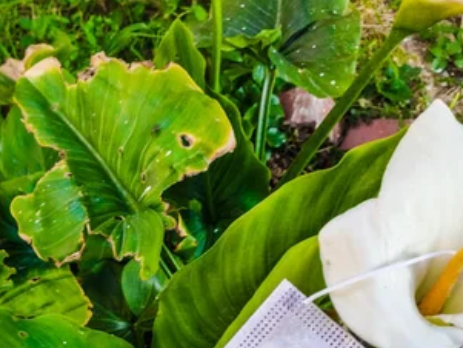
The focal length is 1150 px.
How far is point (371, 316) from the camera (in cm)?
47.8
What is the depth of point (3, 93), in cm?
64.6
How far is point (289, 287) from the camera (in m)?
0.531
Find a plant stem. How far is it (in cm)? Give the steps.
Location: (343, 105)
Endpoints: (282, 184), (400, 31)
Size in the image = sqrt((400 - 282)^2 + (184 - 31)^2) = 193 px
True size ≈ 10.7 cm
Distance = focal length * true size / size in the image = 1150 * 10.7 / 193 = 63.8 cm
